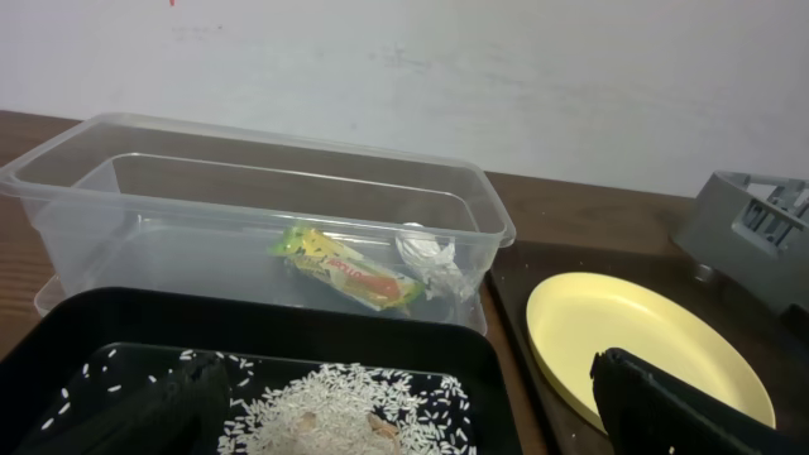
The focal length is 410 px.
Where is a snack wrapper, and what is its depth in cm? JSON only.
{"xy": [381, 288], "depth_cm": 29.0}
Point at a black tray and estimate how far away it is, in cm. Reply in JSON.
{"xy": [124, 320], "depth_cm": 26.0}
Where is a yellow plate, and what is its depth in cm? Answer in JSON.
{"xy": [594, 314], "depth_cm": 37.9}
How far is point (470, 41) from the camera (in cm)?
53.8
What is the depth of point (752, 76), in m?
0.607
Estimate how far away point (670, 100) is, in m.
0.613
